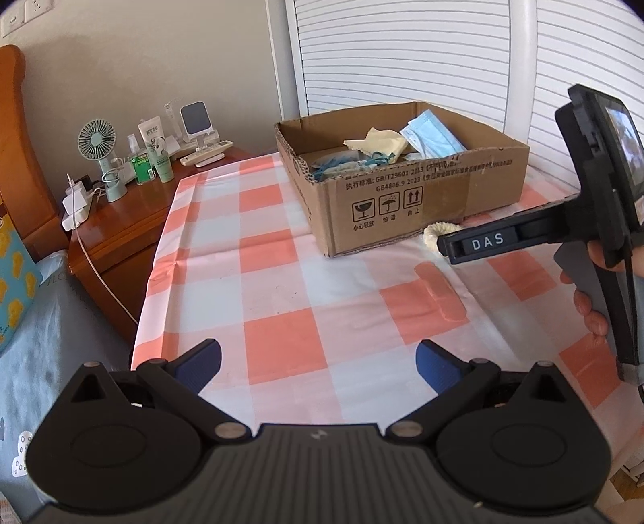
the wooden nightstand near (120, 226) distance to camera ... 500mm
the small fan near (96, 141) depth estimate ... 521mm
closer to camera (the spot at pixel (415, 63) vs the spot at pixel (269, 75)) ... the spot at pixel (415, 63)
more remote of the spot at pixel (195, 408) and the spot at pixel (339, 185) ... the spot at pixel (339, 185)
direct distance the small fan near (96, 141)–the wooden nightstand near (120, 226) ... 260mm
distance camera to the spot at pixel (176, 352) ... 212mm
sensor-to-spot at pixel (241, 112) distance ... 899mm
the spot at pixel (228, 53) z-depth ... 746mm
